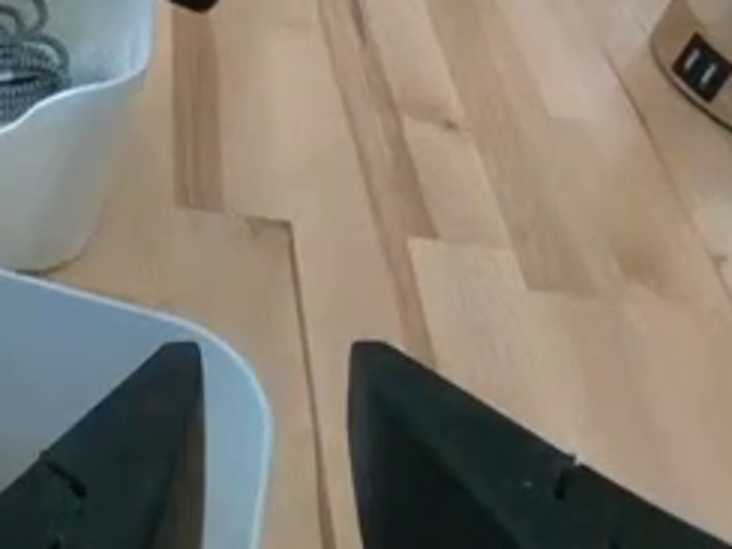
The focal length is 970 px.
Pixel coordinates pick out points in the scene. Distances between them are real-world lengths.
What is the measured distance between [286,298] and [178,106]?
0.11m

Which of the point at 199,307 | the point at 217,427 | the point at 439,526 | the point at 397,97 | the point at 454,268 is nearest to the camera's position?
the point at 439,526

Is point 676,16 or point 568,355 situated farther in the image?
point 676,16

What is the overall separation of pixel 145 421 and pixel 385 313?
270mm

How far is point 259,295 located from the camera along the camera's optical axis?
0.34m

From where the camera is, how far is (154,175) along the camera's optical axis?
363mm

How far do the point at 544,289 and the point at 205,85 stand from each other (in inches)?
6.43

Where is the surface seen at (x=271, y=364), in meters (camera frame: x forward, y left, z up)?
(0.319, 0.032, -0.029)

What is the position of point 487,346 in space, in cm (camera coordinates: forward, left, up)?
(35.8, -4.1, -2.5)

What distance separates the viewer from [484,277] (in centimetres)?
38.4

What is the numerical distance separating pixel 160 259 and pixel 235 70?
12.8 centimetres

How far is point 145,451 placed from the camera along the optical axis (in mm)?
77

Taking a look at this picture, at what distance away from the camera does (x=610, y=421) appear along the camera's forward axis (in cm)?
35.2

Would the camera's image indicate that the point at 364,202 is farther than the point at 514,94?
No

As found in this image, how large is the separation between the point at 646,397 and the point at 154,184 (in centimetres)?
19.2

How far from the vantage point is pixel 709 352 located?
0.39 meters

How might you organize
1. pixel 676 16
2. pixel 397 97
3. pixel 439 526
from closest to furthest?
pixel 439 526 → pixel 397 97 → pixel 676 16

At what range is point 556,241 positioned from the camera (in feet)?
1.35

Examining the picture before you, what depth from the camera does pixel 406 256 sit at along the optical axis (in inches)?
14.87

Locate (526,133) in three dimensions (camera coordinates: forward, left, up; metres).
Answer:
(0.464, -0.071, 0.066)

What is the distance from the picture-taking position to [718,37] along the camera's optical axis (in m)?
0.52

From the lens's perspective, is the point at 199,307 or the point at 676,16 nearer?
the point at 199,307

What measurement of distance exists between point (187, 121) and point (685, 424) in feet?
0.71
